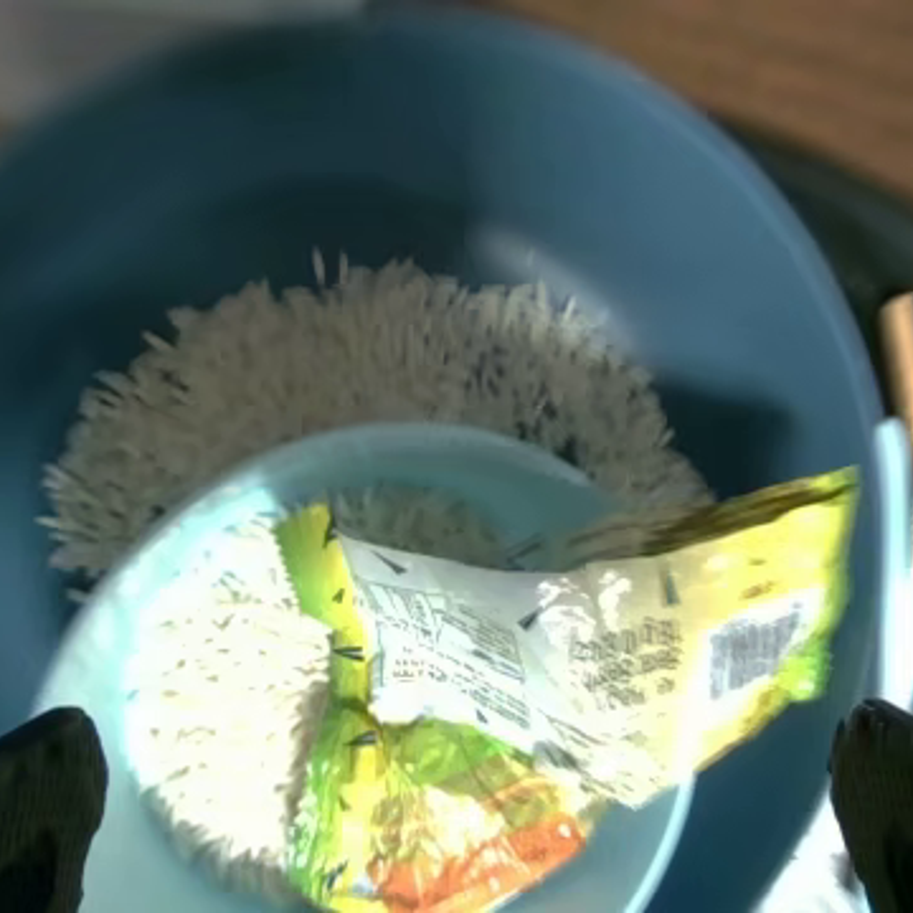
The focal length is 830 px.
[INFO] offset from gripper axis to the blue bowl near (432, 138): 0.7 cm to the left / 5.8 cm up.
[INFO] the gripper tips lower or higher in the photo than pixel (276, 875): Higher.
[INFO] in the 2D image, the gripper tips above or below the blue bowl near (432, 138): Below.
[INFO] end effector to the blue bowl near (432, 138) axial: 9.9 cm.
